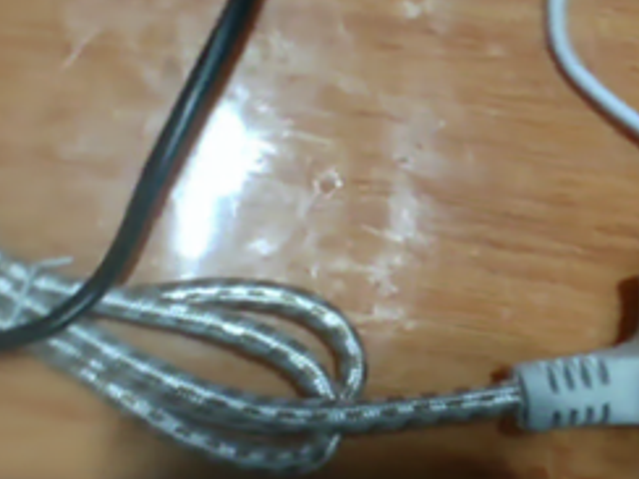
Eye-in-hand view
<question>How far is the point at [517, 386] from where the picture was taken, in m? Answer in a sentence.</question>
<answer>The camera is separated from the point at [517, 386] by 0.250 metres.</answer>
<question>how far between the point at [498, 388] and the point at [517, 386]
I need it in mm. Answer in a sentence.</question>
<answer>In the real scene, the point at [498, 388] and the point at [517, 386] are separated by 4 millimetres, point to point.</answer>
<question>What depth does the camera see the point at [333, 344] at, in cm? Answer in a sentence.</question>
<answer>From where the picture was taken, the point at [333, 344] is about 26.0 centimetres away.</answer>
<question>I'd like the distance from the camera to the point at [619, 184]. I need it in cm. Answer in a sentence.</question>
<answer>In this image, the depth of the point at [619, 184] is roughly 27.8 centimetres.</answer>
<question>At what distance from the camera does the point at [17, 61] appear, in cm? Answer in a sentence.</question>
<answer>The point at [17, 61] has a depth from the camera of 26.7 centimetres.</answer>
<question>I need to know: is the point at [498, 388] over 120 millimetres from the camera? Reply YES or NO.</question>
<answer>YES.</answer>
